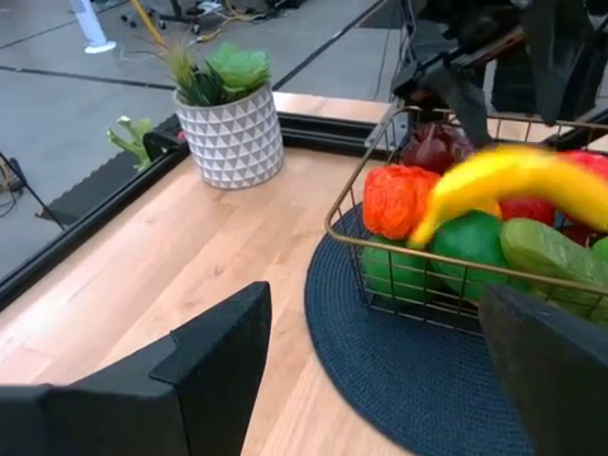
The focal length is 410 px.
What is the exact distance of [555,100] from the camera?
0.849 feet

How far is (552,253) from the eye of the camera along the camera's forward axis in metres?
0.254

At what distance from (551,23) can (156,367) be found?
302mm

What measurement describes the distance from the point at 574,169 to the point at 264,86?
1.248 ft

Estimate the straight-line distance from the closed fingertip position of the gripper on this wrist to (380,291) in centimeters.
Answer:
26.6

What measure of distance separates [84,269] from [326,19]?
13.796ft

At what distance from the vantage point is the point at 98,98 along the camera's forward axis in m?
3.230

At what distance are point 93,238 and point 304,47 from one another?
3.410 meters

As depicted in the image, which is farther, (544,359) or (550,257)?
(550,257)

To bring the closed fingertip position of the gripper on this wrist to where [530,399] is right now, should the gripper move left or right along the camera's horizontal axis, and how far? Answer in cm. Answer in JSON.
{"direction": "right", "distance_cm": 2.7}

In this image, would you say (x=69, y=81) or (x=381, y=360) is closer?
(x=381, y=360)

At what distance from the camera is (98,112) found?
3.042m

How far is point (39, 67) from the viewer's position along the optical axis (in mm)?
3932

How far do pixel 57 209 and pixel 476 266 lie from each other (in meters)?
2.289

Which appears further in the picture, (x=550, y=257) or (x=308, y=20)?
(x=308, y=20)

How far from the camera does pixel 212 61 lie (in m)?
0.522

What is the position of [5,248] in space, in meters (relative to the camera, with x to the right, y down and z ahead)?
(-1.366, 0.097, 1.984)

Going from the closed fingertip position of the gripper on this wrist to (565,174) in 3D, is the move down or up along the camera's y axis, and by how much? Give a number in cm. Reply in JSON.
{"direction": "up", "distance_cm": 5.9}

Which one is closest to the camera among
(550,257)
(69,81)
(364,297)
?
(550,257)

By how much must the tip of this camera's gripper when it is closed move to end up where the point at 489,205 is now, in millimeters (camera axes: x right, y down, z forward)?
(123, -37, 195)

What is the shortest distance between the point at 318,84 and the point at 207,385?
121.41 inches

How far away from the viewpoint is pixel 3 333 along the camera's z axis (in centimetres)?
45.2

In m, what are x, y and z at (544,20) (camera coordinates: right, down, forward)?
(0.155, -0.134, 0.252)

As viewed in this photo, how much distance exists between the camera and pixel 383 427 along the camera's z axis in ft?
1.034

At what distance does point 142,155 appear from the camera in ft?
2.843

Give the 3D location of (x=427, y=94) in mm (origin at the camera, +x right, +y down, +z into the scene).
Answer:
(110, -118, 356)

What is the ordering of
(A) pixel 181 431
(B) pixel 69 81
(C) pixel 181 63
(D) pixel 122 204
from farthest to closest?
(B) pixel 69 81 > (D) pixel 122 204 > (C) pixel 181 63 > (A) pixel 181 431
